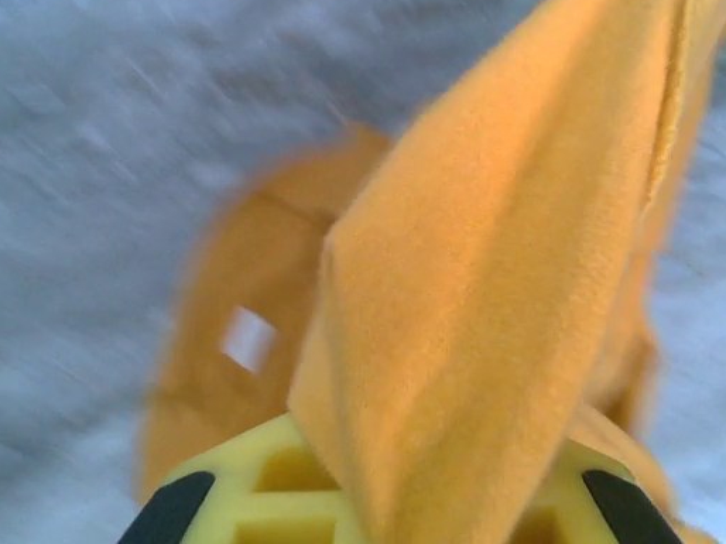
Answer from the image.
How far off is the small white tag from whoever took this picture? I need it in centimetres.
37.5
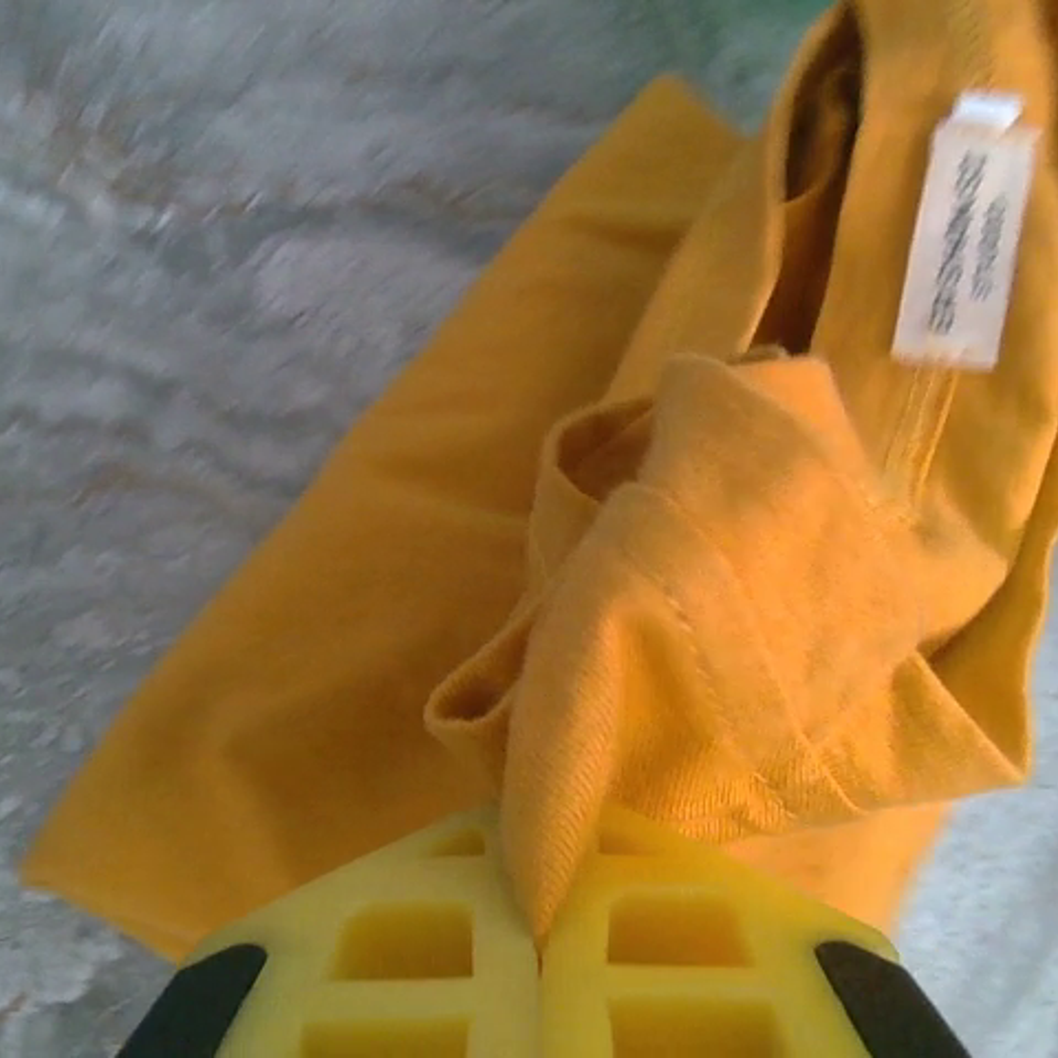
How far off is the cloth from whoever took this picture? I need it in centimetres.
7.5
